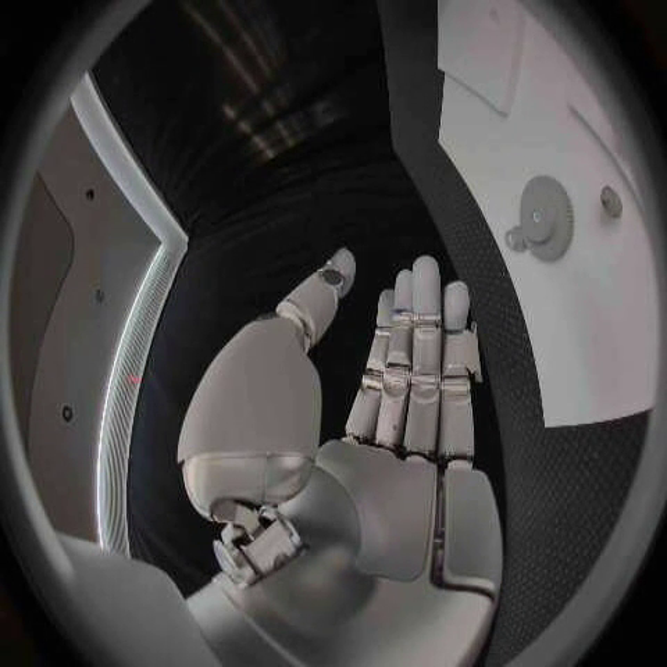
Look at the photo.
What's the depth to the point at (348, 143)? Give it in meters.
Roughly 1.108 m.
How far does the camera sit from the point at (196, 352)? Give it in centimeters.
Roughly 90.0 cm.
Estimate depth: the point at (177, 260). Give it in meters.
Roughly 1.297 m.
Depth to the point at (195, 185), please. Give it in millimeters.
Roughly 1048 mm.
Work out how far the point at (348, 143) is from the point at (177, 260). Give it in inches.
Roughly 64.3 in.
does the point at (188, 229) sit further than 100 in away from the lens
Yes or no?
No.
